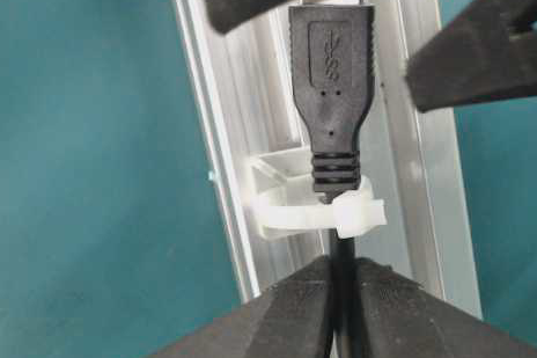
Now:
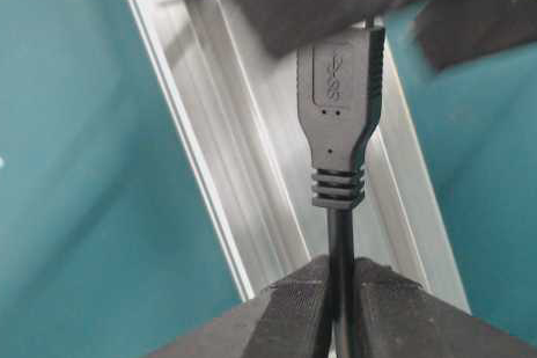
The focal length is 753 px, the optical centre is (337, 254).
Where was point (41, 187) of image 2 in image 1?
out of view
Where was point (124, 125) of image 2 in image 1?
out of view
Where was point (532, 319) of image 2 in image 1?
[520, 185]
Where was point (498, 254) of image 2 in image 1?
[492, 102]
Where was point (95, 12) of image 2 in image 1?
out of view
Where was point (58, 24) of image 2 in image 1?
out of view
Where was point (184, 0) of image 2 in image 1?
out of view
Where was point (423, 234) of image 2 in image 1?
[415, 33]
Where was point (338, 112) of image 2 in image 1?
moved
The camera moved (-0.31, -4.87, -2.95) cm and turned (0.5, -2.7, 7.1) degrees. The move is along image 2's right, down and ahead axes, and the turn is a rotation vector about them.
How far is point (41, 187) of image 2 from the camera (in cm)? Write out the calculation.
In image 1: out of view, so can't triangulate
Depth ~ 20.7 cm
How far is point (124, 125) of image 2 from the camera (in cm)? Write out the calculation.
In image 1: out of view, so can't triangulate
Depth ~ 21.1 cm
